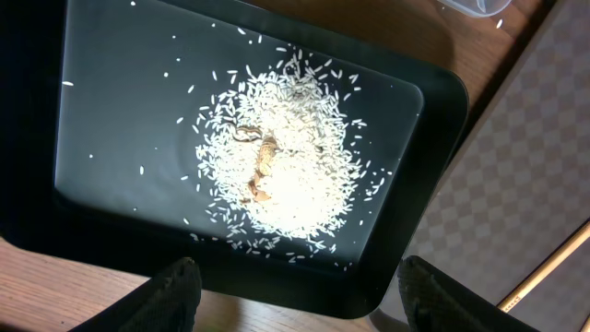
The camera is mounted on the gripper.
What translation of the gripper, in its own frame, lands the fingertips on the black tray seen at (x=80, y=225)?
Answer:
Left: 6.6 in; down: 2.7 in; forward: 4.5 in.
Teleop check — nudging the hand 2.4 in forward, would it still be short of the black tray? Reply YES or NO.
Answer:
YES.
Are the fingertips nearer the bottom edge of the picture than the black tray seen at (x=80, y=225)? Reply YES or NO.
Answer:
YES.
